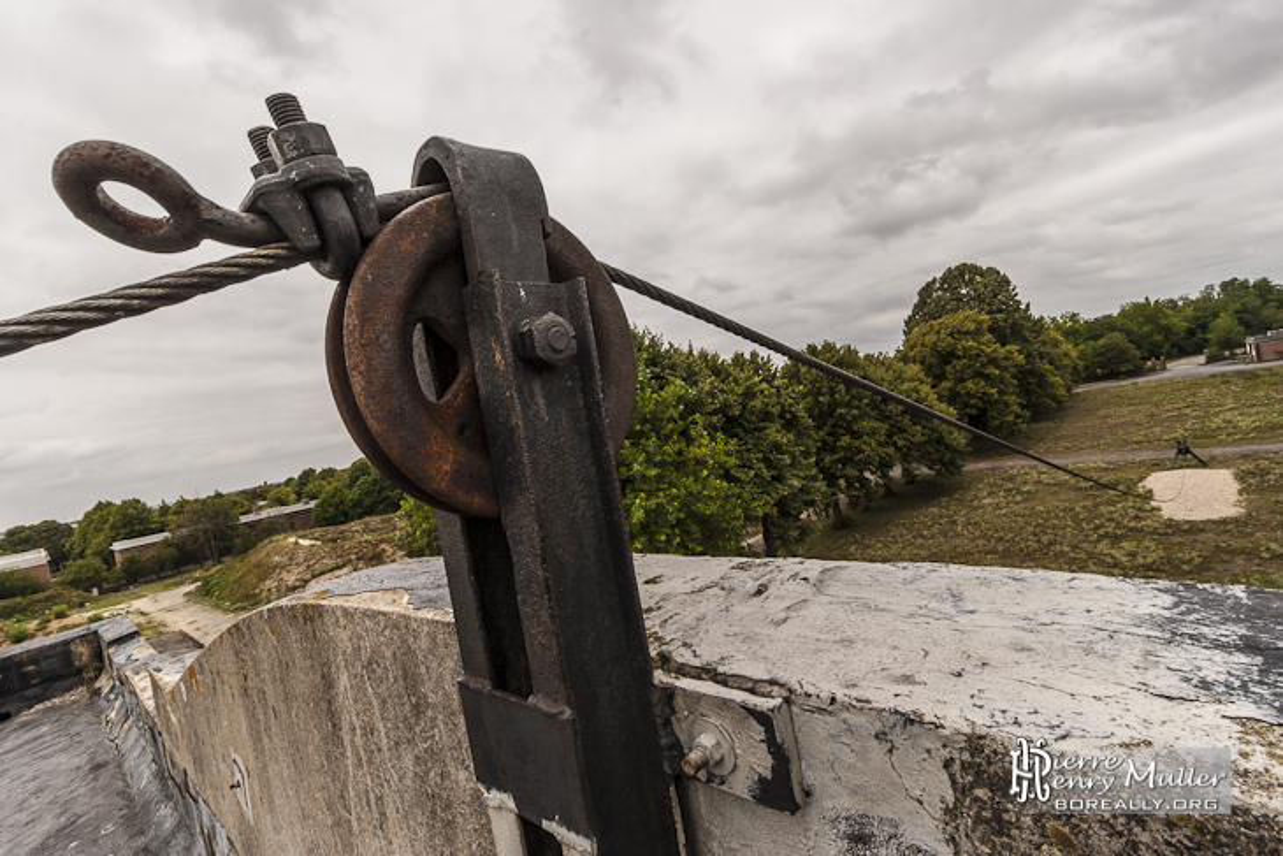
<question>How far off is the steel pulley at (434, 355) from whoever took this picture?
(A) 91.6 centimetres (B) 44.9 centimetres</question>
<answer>B</answer>
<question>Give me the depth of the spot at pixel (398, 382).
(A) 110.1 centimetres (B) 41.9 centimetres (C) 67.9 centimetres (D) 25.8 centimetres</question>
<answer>B</answer>
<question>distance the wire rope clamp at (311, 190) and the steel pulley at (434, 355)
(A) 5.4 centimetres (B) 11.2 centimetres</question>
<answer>B</answer>
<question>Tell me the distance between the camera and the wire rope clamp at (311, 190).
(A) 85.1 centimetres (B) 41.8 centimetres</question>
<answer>B</answer>
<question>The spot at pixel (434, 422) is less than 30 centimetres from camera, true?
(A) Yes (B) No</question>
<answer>B</answer>
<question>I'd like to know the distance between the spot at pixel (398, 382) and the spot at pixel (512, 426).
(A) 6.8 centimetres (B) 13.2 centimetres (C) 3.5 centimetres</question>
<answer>A</answer>
